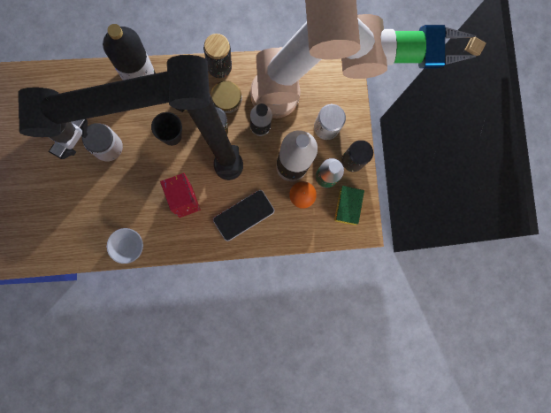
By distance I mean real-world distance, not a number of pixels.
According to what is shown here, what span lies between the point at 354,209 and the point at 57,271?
31.74 inches

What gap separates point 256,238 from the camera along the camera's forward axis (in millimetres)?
1553

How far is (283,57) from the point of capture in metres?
1.30

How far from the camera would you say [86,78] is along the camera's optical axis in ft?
5.18

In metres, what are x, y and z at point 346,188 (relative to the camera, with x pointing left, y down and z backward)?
(-0.195, -0.049, -1.542)

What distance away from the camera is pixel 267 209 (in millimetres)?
1556

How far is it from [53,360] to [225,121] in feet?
4.74

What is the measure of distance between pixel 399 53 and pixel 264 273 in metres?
1.35

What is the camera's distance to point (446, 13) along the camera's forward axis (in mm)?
2607

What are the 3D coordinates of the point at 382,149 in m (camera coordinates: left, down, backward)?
(-0.482, -0.259, -2.516)

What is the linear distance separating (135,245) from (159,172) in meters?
0.21

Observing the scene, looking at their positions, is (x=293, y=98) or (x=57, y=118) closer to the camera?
(x=57, y=118)

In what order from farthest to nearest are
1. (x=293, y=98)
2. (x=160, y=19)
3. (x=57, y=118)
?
1. (x=160, y=19)
2. (x=293, y=98)
3. (x=57, y=118)

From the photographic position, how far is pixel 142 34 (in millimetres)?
2518

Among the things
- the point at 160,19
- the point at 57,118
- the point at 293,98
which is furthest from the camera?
the point at 160,19

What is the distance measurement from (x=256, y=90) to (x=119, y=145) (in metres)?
0.40

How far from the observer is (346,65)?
1.28 meters

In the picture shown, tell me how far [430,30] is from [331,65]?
0.39 m

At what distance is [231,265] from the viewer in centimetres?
242.3

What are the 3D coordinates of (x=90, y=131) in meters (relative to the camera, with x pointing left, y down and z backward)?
(0.464, -0.189, -1.447)

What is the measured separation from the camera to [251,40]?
2.54 meters

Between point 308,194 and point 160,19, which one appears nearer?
point 308,194
